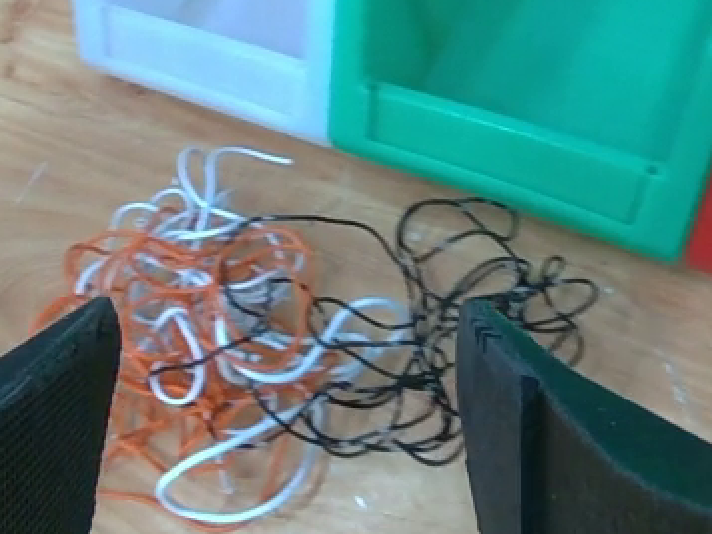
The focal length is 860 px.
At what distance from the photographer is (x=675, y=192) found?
0.245 meters

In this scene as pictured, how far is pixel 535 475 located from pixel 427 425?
0.628 feet

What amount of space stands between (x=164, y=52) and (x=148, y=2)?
1.85 inches

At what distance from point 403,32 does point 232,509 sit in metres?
0.175

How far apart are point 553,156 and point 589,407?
173 mm

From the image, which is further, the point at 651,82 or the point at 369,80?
the point at 651,82

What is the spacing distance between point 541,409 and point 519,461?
0.033 ft

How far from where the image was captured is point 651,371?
27.5 cm

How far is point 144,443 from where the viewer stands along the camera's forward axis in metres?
0.312

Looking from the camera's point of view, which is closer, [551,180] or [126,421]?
[551,180]

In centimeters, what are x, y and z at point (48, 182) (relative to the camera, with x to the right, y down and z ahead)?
(-13.3, -3.7, 36.5)

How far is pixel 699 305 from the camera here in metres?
0.278

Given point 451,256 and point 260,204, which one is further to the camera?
point 260,204

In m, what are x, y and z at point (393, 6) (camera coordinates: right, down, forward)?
(0.013, -0.088, 0.285)

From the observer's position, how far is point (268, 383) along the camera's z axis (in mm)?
273

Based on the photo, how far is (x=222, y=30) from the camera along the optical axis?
364 mm

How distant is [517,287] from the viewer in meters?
0.293

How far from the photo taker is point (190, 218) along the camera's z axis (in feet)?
0.958

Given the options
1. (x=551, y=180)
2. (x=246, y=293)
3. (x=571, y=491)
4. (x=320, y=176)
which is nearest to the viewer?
(x=571, y=491)

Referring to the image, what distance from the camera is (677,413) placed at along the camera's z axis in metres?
0.269

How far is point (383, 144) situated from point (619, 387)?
0.109 metres

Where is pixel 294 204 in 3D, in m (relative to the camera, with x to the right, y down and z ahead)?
(-0.024, -0.025, 0.329)

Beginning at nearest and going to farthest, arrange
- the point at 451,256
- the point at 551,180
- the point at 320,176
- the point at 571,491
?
the point at 571,491
the point at 551,180
the point at 451,256
the point at 320,176
